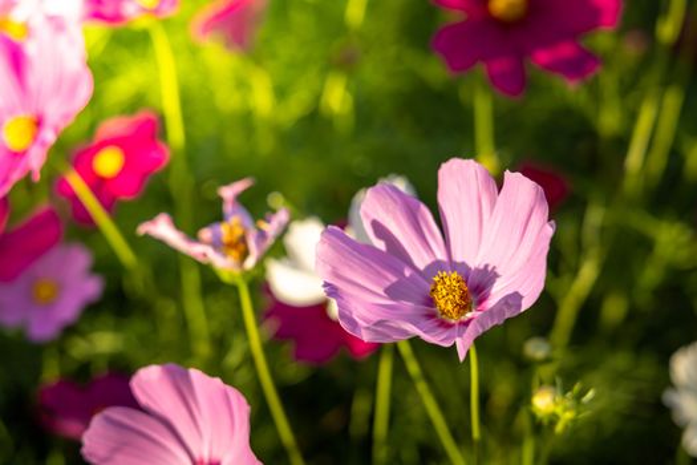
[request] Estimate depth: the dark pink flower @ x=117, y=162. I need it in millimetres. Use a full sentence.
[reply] The z-distance from the camera to the dark pink flower @ x=117, y=162 is 607 millimetres.
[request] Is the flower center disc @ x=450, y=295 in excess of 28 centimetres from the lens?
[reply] yes
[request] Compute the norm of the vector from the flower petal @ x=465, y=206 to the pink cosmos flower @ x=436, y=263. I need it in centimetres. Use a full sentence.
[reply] The direct distance between the flower petal @ x=465, y=206 and the pink cosmos flower @ x=436, y=263 works out to 2.4 centimetres.
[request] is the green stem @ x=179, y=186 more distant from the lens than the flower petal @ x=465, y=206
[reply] yes
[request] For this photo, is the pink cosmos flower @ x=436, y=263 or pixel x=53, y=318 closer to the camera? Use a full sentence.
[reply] Of the two, the pink cosmos flower @ x=436, y=263 and pixel x=53, y=318, the one nearest the camera is the pink cosmos flower @ x=436, y=263.
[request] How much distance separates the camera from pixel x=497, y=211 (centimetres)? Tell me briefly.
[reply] Measured from the camera, pixel x=497, y=211 is 39.2 centimetres away.
